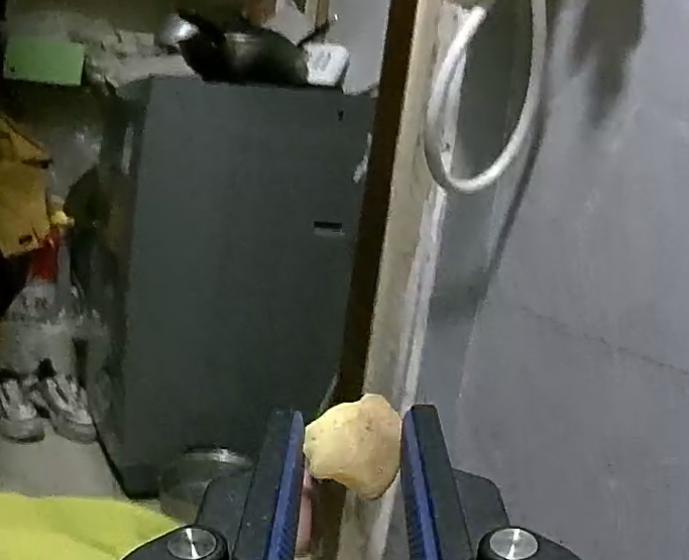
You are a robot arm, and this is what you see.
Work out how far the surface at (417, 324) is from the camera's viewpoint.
90.1 centimetres from the camera.
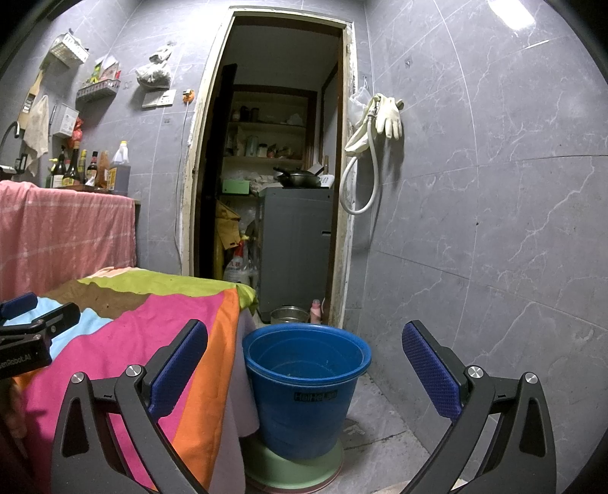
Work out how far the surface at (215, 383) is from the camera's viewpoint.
23.3 centimetres from the camera.
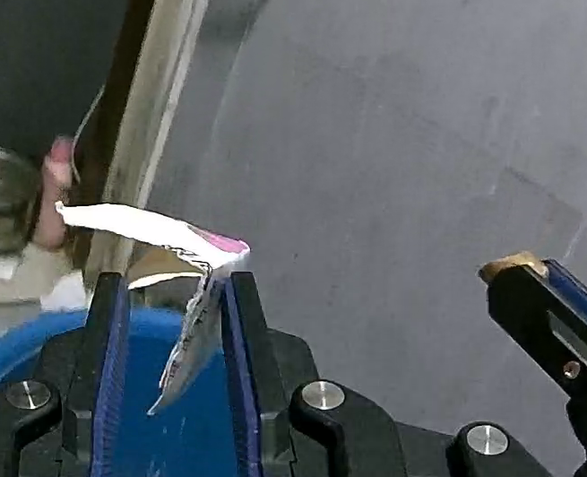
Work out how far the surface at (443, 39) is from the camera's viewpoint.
60.4 centimetres from the camera.
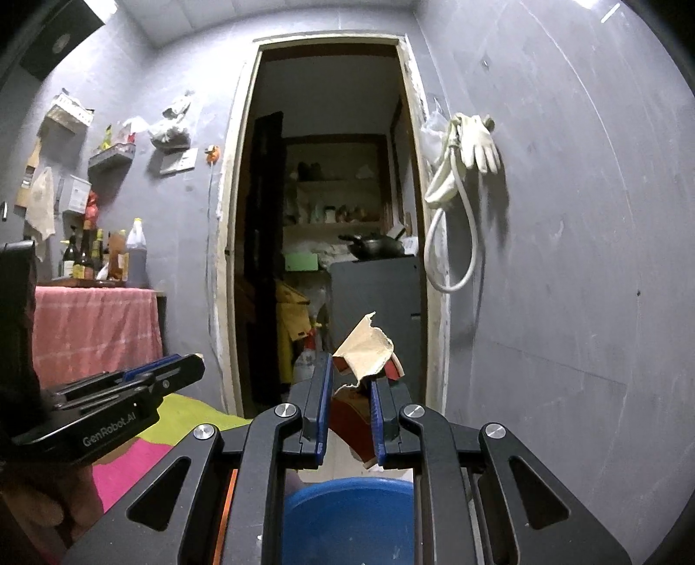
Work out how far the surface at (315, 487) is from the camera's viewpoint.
33.9 centimetres from the camera.
